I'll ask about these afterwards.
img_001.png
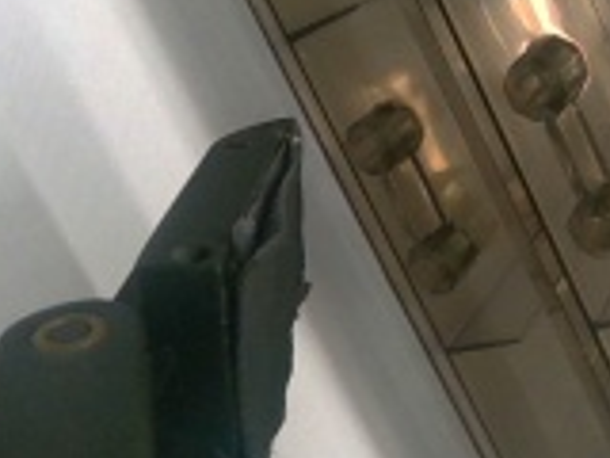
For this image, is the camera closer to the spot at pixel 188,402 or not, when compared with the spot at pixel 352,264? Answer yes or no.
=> Yes
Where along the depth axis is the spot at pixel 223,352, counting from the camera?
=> 7.4 cm or so.
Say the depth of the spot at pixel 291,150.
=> 9.6 cm from the camera.
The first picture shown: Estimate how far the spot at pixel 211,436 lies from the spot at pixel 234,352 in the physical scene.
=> 0.8 cm
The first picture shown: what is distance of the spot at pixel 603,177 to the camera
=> Maybe 13.2 cm.
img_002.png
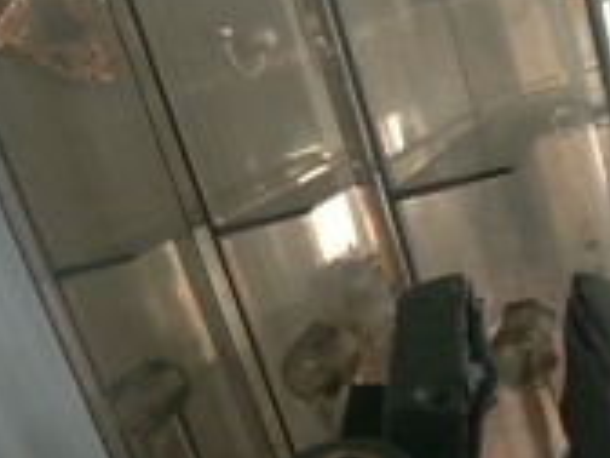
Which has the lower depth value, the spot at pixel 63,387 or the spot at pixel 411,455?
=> The spot at pixel 411,455 is closest.
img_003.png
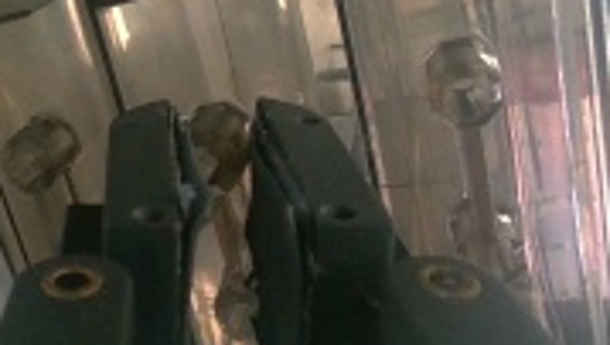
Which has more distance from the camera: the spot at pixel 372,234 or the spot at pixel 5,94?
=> The spot at pixel 5,94 is more distant.
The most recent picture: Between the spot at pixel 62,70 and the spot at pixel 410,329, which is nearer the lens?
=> The spot at pixel 410,329 is closer to the camera.
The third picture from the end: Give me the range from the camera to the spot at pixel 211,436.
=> The spot at pixel 211,436 sits about 7.7 cm away.
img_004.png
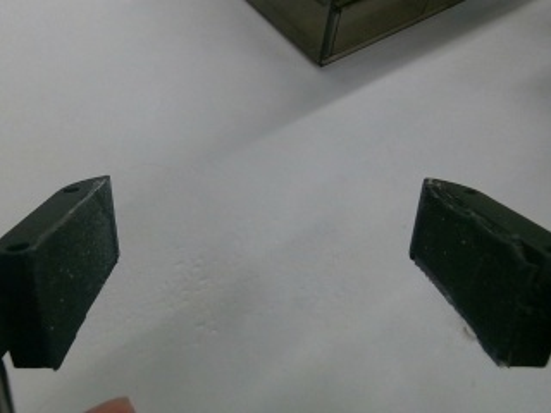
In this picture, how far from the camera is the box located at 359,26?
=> 20.9 cm, roughly.
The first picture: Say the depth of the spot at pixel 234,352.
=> Estimated at 7.4 cm.
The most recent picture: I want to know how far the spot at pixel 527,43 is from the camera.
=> Depth: 23.7 cm.
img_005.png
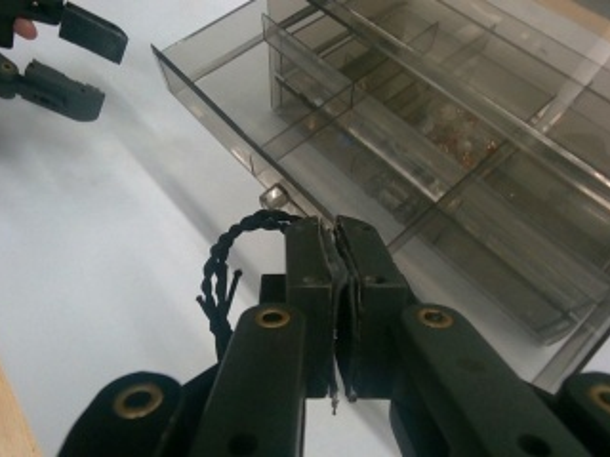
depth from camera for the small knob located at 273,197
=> About 17.6 cm from the camera.
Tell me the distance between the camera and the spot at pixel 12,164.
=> Looks like 28.3 cm.
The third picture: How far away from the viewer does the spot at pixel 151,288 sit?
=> Maybe 7.5 cm.
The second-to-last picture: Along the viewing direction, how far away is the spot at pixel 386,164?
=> The depth is 18.6 cm.
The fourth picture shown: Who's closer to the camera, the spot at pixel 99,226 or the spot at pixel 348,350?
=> The spot at pixel 99,226 is closest.
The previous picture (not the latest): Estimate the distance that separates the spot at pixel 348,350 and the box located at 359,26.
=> They're about 16.7 cm apart.
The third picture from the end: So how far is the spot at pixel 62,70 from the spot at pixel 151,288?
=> Best guess: 5.2 cm.
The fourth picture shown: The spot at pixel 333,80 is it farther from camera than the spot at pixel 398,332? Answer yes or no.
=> Yes
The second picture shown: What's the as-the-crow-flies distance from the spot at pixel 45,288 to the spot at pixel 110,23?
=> Around 4.9 cm, point to point.
